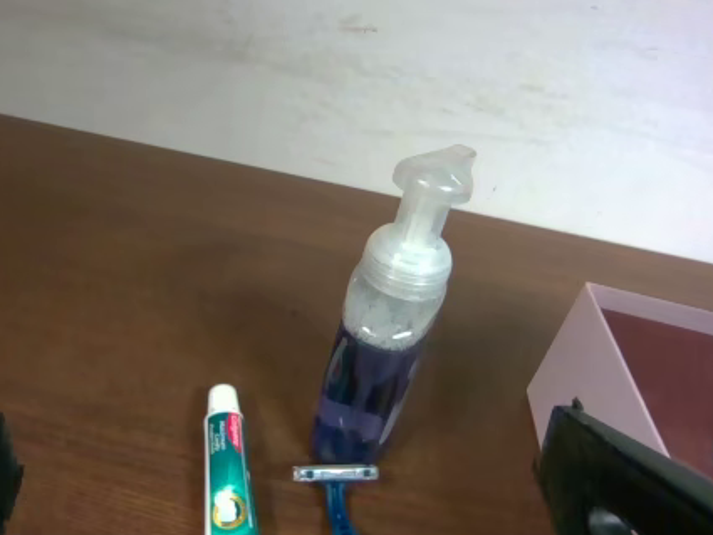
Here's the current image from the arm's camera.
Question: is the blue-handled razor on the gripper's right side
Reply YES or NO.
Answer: YES

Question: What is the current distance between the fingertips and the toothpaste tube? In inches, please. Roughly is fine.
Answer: 7 inches

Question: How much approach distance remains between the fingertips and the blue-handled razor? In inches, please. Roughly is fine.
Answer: 5 inches

